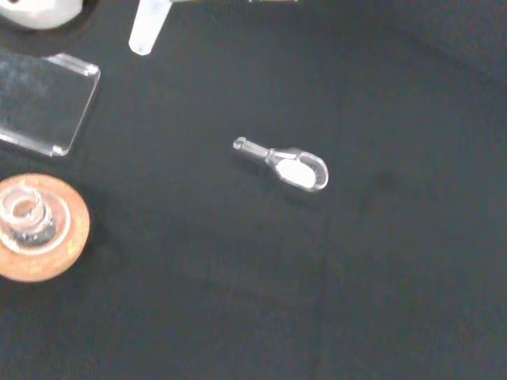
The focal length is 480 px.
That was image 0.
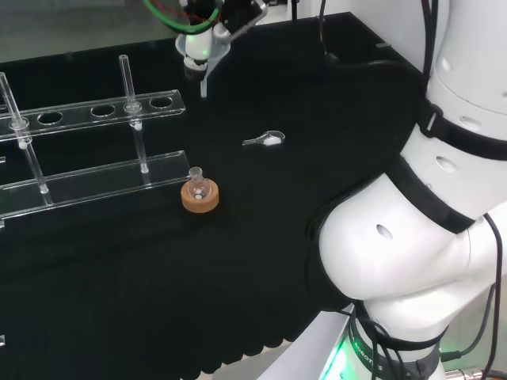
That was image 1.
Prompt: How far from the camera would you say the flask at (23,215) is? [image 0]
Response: ~31.6 cm

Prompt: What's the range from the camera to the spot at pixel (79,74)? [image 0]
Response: ~44.6 cm

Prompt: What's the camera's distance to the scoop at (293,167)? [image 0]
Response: ~50.0 cm

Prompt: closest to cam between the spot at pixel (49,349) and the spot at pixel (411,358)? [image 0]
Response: the spot at pixel (49,349)

